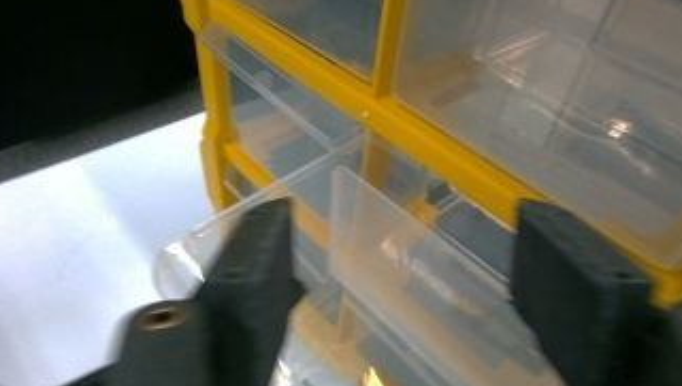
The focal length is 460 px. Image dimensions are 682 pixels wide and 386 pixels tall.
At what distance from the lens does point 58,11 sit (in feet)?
3.70

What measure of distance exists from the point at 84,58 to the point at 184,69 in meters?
0.27

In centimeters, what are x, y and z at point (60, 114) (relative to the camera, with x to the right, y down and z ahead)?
(-75.8, -21.3, 129.0)

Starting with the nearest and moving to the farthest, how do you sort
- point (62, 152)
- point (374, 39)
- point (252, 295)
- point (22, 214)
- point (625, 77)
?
point (252, 295) → point (625, 77) → point (374, 39) → point (22, 214) → point (62, 152)

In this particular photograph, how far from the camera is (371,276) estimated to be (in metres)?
0.19

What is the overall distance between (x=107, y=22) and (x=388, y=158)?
4.118ft

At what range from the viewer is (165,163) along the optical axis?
1.545ft

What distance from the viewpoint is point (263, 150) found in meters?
0.28

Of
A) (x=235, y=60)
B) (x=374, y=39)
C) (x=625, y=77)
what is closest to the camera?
(x=625, y=77)

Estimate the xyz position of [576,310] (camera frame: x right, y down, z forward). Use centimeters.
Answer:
(4.0, 2.0, 7.5)

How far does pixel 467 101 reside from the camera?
15.6 cm

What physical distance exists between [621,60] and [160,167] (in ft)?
1.41

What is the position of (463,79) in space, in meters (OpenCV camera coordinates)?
(0.041, -0.038, 0.154)

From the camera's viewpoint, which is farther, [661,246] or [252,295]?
[661,246]

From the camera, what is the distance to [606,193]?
0.428 feet

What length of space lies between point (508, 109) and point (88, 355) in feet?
1.04

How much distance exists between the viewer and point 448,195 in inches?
7.54

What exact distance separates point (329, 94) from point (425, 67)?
0.05 meters

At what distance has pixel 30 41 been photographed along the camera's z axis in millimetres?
1135

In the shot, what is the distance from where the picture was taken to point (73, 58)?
3.983ft

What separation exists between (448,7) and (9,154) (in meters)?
1.48

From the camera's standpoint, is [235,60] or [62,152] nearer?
[235,60]
